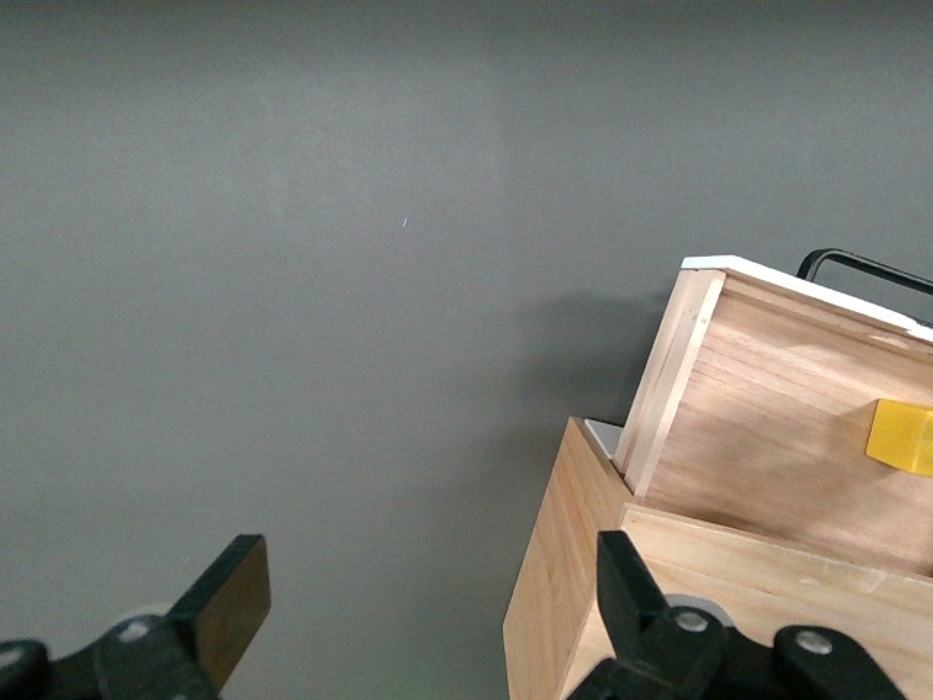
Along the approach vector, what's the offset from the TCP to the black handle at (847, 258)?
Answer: 26.1 centimeters
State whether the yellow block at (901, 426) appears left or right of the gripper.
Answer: right
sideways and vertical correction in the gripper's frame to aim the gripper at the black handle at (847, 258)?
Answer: 28.9 centimeters to the right; 11.2 centimeters up
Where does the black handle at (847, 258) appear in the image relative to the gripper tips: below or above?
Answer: above
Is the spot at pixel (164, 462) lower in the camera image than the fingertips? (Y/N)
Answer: N
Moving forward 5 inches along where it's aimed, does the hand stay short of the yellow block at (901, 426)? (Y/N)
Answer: Y
